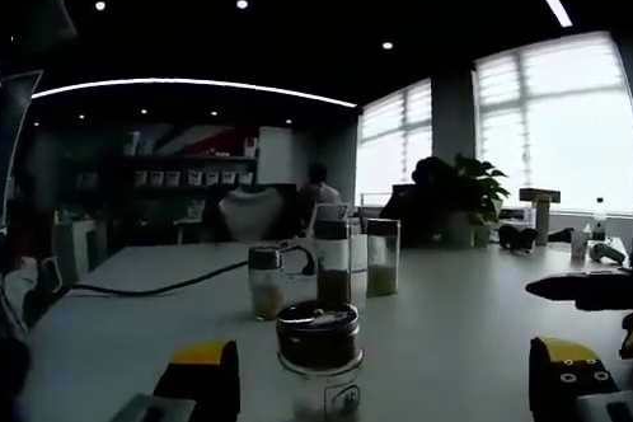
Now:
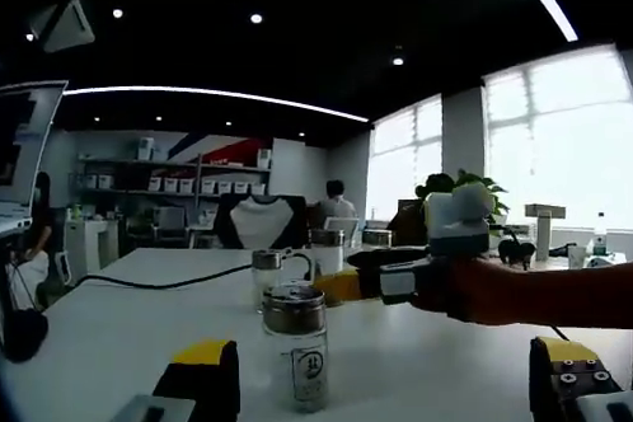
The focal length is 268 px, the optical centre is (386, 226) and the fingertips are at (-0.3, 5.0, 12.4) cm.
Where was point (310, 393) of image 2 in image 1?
out of view
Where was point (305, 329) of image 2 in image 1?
[340, 360]
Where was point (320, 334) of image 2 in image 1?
[356, 366]
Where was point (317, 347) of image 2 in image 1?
[354, 380]
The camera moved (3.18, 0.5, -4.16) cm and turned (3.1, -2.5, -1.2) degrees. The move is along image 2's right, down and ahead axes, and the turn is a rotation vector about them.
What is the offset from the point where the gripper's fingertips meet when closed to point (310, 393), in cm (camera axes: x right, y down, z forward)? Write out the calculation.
Match in image 1: out of view, so can't triangulate
Depth ≈ 15.2 cm
Right of the camera ≈ -5.2 cm
Down from the camera ≈ 11.5 cm
Offset = (right, down, depth) - fingertips = (-5.2, 11.5, 15.2) - (-0.3, 5.0, 12.4) = (-4.9, 6.5, 2.8) cm
Is that point where the fingertips would close? no
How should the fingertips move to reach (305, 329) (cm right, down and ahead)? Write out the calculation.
Match in image 1: (340, 360)
Lens distortion: large, but it mostly cancels out here
Corrected for the turn = (340, 360) rotated by (-3.1, 2.5, 1.2) degrees = (348, 377)
Parallax in y = 377 - 329 = 48 px
Pixels from centre = 377 - 226 = 151 px
Depth = (focal length · move down - pixels from centre · move ahead) / parallax = (268 · 0.5 - 151 · (-4.16)) / 48 = (134 - (-628.16)) / 48 = 762.16 / 48 = 15.9 cm
Right of the camera ≈ -5.3 cm
Down from the camera ≈ 6.7 cm
Offset = (right, down, depth) - fingertips = (-5.3, 6.7, 15.9) - (-0.3, 5.0, 12.4) = (-5.0, 1.7, 3.5) cm
Is that point where the fingertips would close? no
